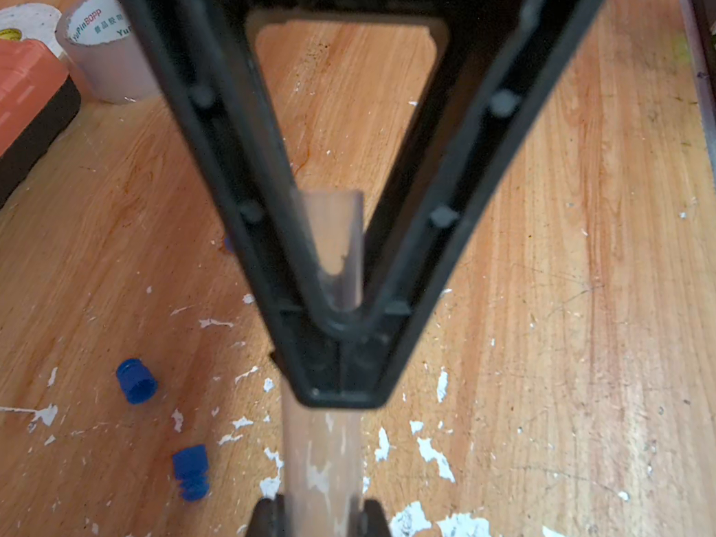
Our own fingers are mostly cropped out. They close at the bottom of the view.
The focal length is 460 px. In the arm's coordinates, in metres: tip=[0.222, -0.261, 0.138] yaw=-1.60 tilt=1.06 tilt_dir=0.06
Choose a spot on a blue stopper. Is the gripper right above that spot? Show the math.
Blue stopper: at (192, 459)
Where the gripper would land: (331, 526)
Offset right in the image: about -0.084 m
Offset up in the image: about 0.040 m
Image right, in the arm's axes = (cos(yaw), sin(yaw)) = (cos(-1.60), sin(-1.60)) = (-0.029, -1.000)
Image up, in the arm's axes = (-sin(yaw), cos(yaw)) = (1.000, -0.029)
Move = offset right * image right + offset up * image up = -0.084 * (-0.029, -1.000) + 0.040 * (1.000, -0.029) = (0.042, 0.083) m
New position = tip + move = (0.222, -0.261) + (0.042, 0.083) = (0.264, -0.178) m
Distance to move = sqrt(0.042^2 + 0.083^2) = 0.093 m
Lined up (within 0.02 m)? 0.093 >= 0.02, so no
